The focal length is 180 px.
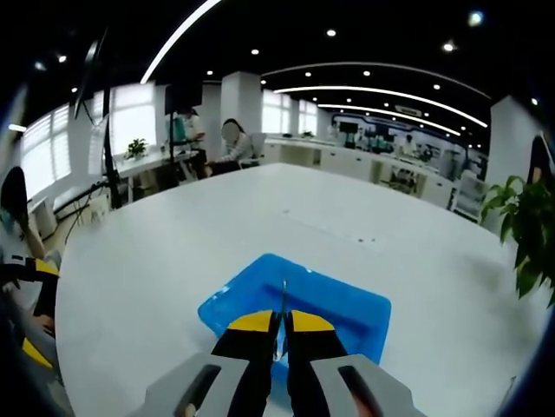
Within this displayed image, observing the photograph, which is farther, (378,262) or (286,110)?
(286,110)

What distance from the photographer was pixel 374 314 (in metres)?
0.168

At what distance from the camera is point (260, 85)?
3.517m

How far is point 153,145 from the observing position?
3.314 metres

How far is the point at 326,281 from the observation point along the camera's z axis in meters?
0.196

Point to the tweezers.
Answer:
(284,298)

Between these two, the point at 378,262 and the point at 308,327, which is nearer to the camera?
the point at 308,327

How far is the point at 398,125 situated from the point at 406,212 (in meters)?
5.717

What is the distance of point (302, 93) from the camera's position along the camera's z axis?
4934mm

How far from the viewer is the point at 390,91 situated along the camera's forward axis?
2.915 meters

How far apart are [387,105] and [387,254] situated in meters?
6.008

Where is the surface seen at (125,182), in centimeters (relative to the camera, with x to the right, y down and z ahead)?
(-161.3, -42.8, 137.6)

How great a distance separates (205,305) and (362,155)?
2528 millimetres

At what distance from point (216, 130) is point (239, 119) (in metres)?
1.041

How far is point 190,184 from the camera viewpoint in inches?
26.78

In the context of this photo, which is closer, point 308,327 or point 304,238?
point 308,327

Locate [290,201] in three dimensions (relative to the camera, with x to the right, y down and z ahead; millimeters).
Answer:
(30, -60, 527)

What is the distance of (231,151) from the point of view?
201.7cm

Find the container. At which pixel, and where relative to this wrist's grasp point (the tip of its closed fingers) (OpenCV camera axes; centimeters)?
[348, 306], offset (7.5, 3.5, 6.2)
